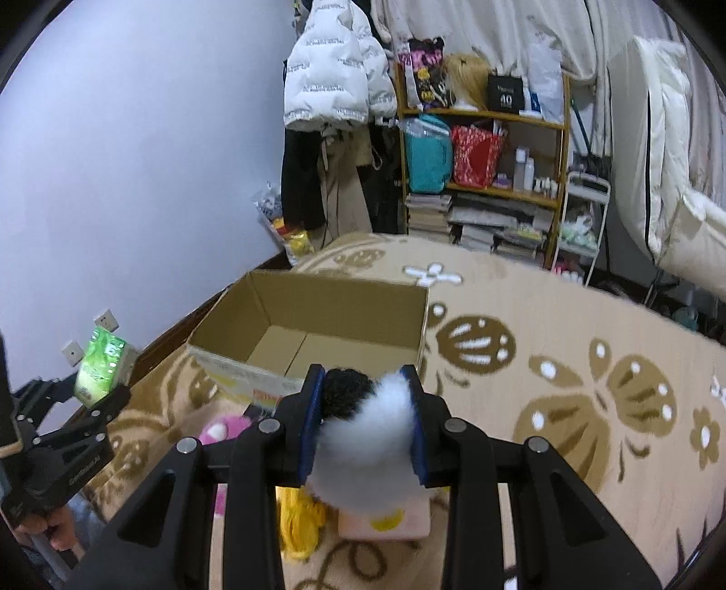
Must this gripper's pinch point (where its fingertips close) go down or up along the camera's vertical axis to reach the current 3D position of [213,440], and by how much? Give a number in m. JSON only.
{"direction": "down", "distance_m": 0.096}

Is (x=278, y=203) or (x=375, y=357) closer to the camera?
(x=375, y=357)

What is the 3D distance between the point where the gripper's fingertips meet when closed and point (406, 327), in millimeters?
228

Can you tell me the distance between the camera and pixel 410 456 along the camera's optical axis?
0.256 ft

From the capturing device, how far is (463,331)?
1.290ft

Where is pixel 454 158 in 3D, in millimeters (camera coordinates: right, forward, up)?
(380, 1000, 587)

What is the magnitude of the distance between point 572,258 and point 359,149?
1.121 meters

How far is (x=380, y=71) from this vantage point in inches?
30.99

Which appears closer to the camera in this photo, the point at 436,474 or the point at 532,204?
the point at 436,474

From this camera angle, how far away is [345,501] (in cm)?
8.1

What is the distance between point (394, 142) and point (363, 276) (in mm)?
953

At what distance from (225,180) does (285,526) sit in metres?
1.259

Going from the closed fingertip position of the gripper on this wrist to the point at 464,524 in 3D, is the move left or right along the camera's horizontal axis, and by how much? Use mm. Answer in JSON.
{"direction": "right", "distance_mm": 19}

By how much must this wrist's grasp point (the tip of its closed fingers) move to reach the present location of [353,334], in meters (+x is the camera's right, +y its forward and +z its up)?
(-0.013, 0.259, -0.010)

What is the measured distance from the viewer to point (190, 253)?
3.378 ft

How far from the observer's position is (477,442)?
0.065 m

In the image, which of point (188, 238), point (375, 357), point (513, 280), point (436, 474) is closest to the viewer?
point (436, 474)

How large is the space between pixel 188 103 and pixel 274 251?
89.6 cm

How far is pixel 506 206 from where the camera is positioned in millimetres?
1047

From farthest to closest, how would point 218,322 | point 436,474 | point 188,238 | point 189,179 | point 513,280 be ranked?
point 188,238
point 189,179
point 513,280
point 218,322
point 436,474

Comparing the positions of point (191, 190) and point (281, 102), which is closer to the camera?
point (191, 190)

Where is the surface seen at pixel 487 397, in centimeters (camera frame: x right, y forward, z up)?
(15.3, 30.4, -11.9)

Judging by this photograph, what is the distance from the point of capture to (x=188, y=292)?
1.073 meters

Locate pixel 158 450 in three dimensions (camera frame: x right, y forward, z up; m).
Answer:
(-0.267, 0.253, -0.196)

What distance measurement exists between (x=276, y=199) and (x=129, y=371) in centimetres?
114.1

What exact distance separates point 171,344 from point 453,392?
1198 millimetres

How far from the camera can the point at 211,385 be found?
36.3cm
